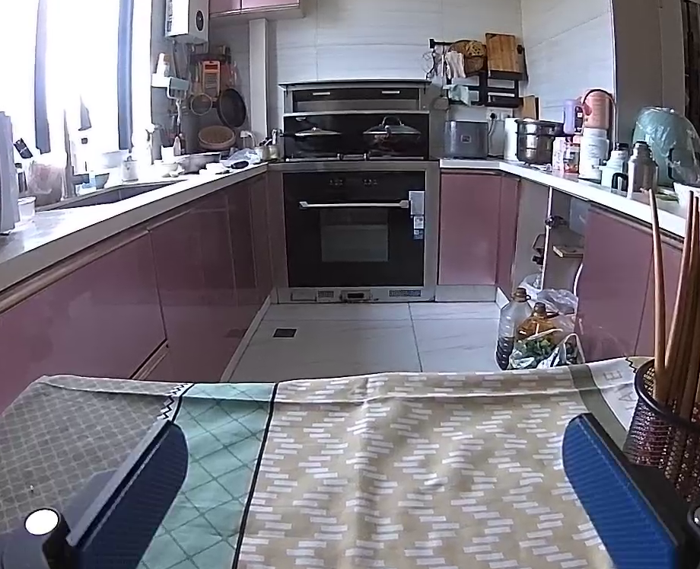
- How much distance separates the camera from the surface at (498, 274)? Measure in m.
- 2.536m.
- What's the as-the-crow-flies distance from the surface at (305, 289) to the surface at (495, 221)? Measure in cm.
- 112.0cm.
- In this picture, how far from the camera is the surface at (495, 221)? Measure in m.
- 2.469m.
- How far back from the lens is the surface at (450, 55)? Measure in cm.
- 260.3cm.
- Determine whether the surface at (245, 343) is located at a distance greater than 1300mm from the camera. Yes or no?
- Yes.
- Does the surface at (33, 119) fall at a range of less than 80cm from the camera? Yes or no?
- No.
